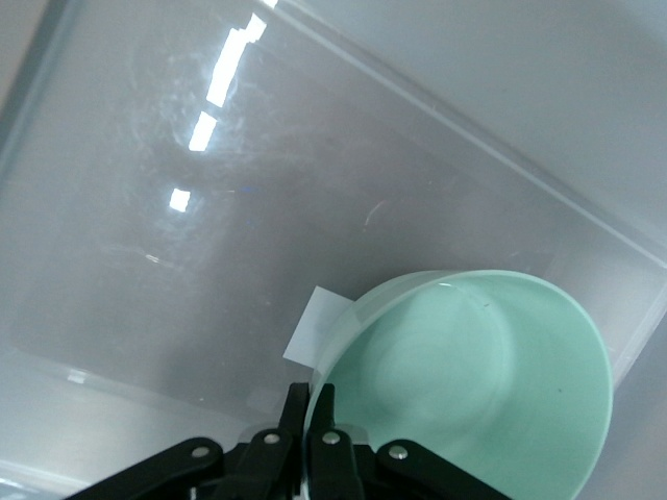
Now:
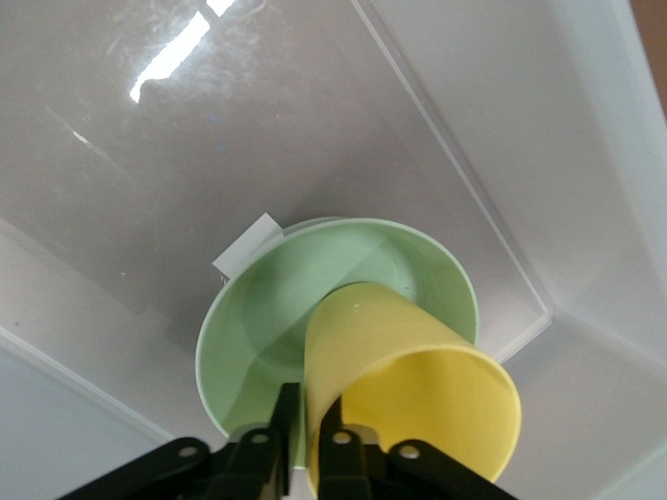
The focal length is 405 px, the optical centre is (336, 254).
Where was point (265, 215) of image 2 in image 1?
[317, 288]
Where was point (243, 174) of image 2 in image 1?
[280, 256]
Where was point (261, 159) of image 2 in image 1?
[292, 235]
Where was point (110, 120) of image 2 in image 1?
[137, 257]
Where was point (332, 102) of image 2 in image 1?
[341, 148]
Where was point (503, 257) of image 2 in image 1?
[594, 228]
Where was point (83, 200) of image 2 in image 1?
[140, 343]
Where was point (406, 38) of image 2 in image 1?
[390, 50]
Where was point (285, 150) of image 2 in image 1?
[312, 216]
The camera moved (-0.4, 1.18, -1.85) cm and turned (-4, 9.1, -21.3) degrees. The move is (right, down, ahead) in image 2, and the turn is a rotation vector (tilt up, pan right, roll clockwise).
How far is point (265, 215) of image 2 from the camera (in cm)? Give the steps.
In image 1: (317, 288)
Lens distortion: small
With the camera's turn undone = (317, 288) rotated by (4, -9.1, 21.3) degrees = (247, 239)
Parallax in y = 239 − 215 = 24 px
Pixels from centre = 239 − 254 = -15 px
Depth = (focal length × move down − pixels from centre × move ahead) ÷ parallax = (405 × 1.18 − (-15) × (-1.85)) ÷ 24 = (477.9 − 27.75) ÷ 24 = 450.15 ÷ 24 = 18.8 cm
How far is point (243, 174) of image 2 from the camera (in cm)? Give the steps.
In image 1: (280, 256)
Lens distortion: small
With the camera's turn undone = (280, 256) rotated by (4, -9.1, 21.3) degrees = (222, 194)
Parallax in x = 222 − 243 = -21 px
Pixels from centre = 222 − 336 = -114 px
Depth = (focal length × move right − pixels from centre × move ahead) ÷ parallax = (405 × (-0.4) − (-114) × (-1.85)) ÷ (-21) = (-162 − 210.9) ÷ (-21) = -372.9 ÷ (-21) = 17.8 cm
